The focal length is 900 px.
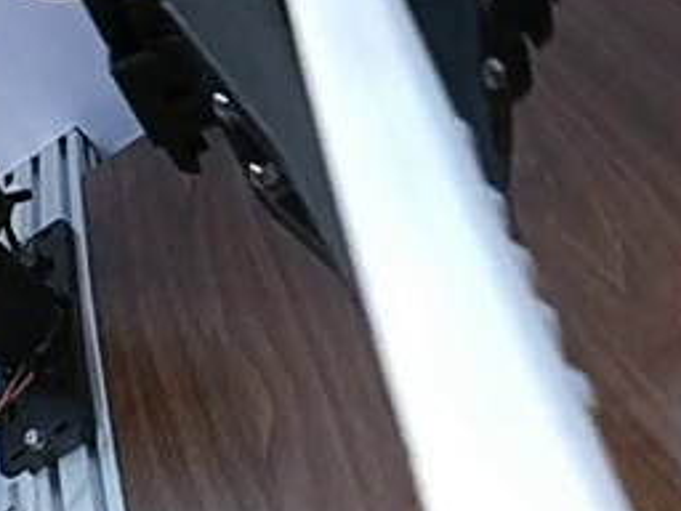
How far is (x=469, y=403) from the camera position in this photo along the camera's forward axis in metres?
0.080

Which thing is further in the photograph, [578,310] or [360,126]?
[578,310]

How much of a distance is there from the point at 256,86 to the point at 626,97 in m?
0.350

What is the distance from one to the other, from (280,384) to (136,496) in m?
0.099

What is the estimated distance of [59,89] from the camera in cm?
70.6

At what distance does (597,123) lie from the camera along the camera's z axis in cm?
45.6

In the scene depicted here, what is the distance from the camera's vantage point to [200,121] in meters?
0.207

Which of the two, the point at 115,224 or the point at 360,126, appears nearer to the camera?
the point at 360,126

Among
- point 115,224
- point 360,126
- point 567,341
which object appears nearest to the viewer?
point 360,126

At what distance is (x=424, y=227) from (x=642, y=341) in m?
0.302

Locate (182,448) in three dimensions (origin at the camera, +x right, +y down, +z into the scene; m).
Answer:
(-0.083, 0.101, 0.462)

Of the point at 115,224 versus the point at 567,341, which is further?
the point at 115,224

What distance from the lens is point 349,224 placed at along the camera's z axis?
105 mm

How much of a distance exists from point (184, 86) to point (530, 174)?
293mm

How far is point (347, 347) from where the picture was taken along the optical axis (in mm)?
449

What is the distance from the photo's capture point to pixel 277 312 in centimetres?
48.8

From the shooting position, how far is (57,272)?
602 millimetres

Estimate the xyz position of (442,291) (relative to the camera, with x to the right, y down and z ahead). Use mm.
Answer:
(10, 4, 89)

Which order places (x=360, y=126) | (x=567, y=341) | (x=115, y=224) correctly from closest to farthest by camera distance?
(x=360, y=126)
(x=567, y=341)
(x=115, y=224)

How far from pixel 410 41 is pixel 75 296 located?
1.636 feet

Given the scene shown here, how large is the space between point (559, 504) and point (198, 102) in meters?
0.152

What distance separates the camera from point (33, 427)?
51.1cm

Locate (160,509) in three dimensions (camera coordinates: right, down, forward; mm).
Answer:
(-93, 129, 445)
